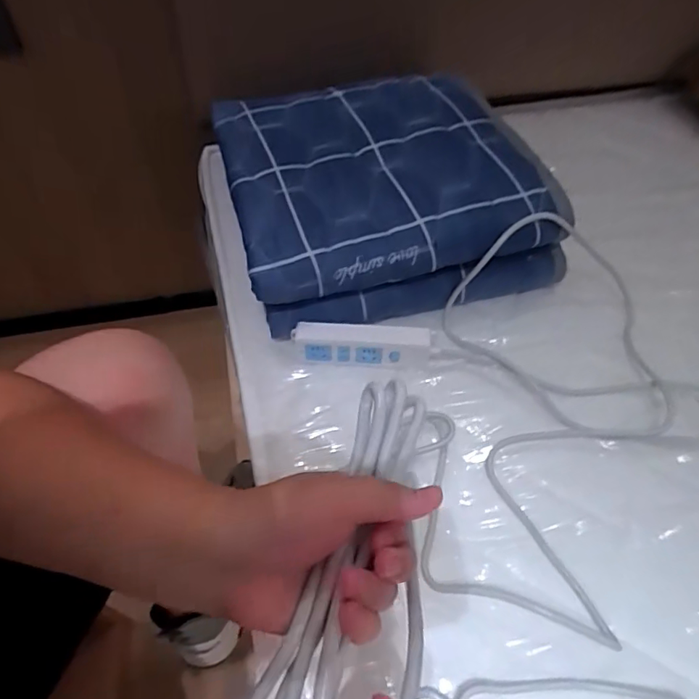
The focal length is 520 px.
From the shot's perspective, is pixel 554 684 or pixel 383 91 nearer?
pixel 554 684

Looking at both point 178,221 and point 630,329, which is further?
point 178,221

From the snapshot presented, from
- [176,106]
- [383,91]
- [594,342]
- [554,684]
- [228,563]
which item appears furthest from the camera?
[176,106]

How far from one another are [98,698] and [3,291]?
0.841 metres

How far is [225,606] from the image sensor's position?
0.862 ft

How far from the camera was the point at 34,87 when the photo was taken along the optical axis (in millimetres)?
771

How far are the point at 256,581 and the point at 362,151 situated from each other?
58.9 centimetres

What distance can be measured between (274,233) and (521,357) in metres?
0.353

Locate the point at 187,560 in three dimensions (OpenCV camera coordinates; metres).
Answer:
(-0.079, 0.103, 0.256)

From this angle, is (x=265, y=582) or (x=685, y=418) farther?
(x=685, y=418)

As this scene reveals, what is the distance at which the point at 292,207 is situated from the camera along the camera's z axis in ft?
2.149

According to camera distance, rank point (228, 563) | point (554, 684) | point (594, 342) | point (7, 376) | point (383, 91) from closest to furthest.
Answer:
point (228, 563) → point (7, 376) → point (554, 684) → point (594, 342) → point (383, 91)

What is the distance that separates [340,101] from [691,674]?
0.790 meters

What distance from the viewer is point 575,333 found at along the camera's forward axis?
0.699 m

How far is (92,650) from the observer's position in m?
0.856

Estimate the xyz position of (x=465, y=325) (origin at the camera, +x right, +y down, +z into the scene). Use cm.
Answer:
(15.9, -3.2, 71.7)

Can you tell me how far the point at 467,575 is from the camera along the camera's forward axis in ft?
1.743

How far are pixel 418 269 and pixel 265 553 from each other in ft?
1.535

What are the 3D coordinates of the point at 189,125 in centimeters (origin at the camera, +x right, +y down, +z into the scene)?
(-27.8, -39.1, 91.0)

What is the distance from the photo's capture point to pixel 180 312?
1.289 m

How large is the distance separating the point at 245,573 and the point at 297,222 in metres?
0.466

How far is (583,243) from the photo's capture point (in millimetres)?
786

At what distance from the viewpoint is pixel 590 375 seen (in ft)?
2.176
